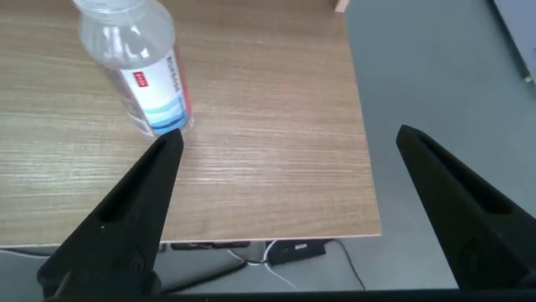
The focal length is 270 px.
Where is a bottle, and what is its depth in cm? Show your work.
Position in the image: (127, 28)
Edges: (103, 71), (178, 55)
Size in the image = sqrt((178 - 103)^2 + (71 - 55)^2) = 77 px
Actual size: about 4.8 cm
Distance = focal length * actual size / size in the image = 270 * 4.8 / 77 = 16.8 cm
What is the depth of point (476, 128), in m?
1.389
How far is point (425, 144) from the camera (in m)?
0.106
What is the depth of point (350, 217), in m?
0.318
